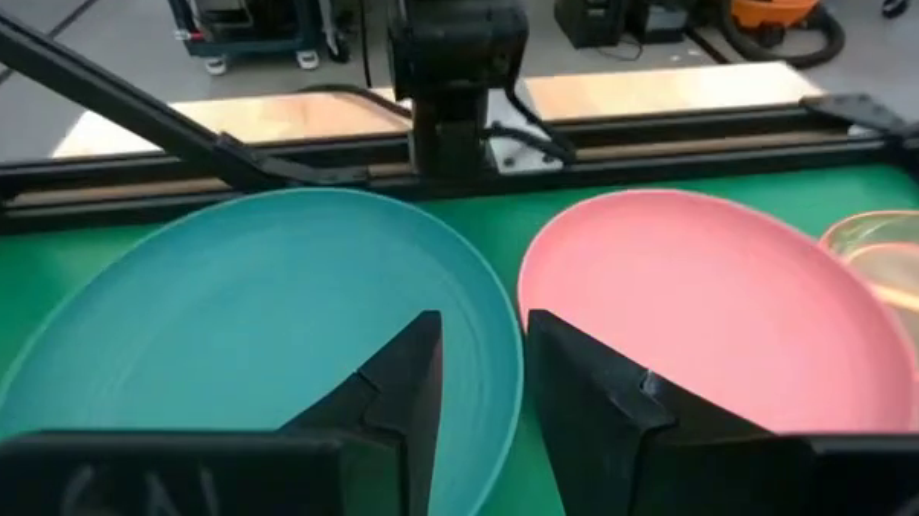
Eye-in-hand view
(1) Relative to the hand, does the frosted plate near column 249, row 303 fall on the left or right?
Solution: left
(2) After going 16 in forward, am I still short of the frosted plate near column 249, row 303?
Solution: no
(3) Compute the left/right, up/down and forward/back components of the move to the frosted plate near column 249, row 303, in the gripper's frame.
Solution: left: 4.8 in, down: 3.2 in and forward: 6.7 in
